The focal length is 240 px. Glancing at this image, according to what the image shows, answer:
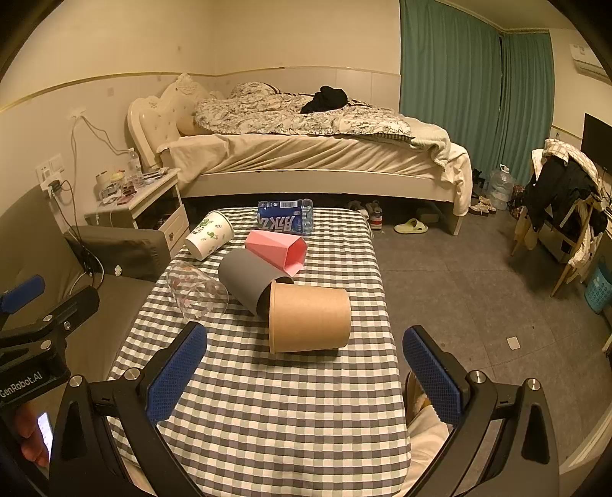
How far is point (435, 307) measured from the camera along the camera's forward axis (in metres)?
0.981

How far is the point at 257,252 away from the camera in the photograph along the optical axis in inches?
15.54

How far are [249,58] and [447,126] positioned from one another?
255.1 centimetres

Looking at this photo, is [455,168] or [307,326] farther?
[455,168]

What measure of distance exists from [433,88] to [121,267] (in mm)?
3352

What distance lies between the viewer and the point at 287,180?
50.56 inches

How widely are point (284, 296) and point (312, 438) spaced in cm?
16.5

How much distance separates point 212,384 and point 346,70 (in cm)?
290.0

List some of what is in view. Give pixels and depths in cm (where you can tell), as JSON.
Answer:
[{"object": "blue-labelled bottle pack", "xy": [285, 221], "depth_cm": 46.2}, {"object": "clear glass cup", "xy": [195, 293]}, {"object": "grey cup", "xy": [247, 279], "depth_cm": 30.6}, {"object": "checkered table", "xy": [275, 405], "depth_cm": 23.0}, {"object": "brown paper cup", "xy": [310, 319], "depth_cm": 24.5}, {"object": "pink cup", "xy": [281, 250], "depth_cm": 36.6}]

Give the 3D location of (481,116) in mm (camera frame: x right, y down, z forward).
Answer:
(2371, -1898, 2077)

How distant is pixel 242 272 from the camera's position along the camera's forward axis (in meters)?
0.315

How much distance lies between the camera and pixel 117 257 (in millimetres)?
663

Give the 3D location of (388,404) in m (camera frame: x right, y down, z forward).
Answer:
(0.097, 0.173, 0.225)

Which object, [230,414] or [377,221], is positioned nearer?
[230,414]

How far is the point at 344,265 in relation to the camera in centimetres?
42.1

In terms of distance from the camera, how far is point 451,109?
7.005 ft

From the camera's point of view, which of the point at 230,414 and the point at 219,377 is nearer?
the point at 230,414

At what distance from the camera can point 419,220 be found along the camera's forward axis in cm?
155.0
